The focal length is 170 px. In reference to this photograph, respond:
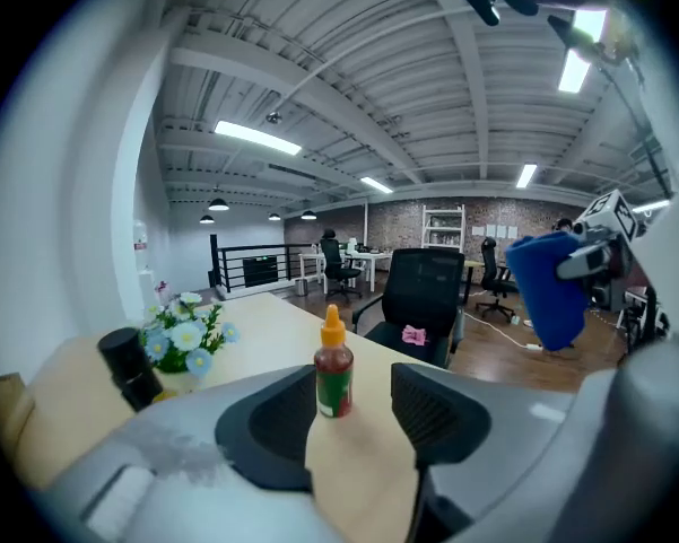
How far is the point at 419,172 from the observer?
11.680ft

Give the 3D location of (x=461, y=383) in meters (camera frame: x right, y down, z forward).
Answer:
(0.054, 0.050, 0.057)

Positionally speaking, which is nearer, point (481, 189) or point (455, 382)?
point (455, 382)

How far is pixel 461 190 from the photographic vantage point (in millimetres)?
3552

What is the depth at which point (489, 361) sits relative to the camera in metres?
1.154

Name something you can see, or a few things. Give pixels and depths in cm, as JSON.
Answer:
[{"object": "bottle", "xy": [333, 370], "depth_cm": 20.0}]

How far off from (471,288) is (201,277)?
804.2 centimetres

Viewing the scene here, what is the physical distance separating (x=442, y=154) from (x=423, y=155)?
0.399m

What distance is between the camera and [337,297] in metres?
3.059

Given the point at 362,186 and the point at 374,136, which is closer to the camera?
the point at 374,136

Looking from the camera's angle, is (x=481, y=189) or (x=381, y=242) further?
(x=381, y=242)

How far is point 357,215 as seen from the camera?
17.944ft

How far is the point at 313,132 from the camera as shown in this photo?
8.263ft

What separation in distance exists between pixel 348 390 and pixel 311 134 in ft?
11.706

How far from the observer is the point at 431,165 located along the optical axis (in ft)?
11.037

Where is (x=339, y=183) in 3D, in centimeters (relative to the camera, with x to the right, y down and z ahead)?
(-1.4, -242.3, 440.3)

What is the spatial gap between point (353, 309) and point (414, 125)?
309.3cm

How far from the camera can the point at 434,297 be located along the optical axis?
0.943 m
